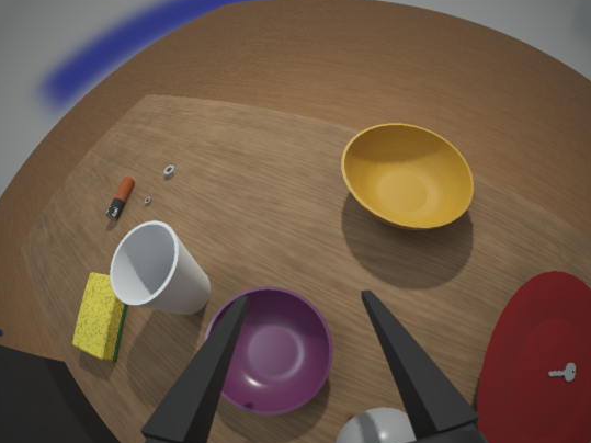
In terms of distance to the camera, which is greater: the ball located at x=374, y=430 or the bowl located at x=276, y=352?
the bowl

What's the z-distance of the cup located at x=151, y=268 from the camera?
approx. 233 mm

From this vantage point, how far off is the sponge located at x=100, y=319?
approx. 222 mm

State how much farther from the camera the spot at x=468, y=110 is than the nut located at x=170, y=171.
approx. 925 mm

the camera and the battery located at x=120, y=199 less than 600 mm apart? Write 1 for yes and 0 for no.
1

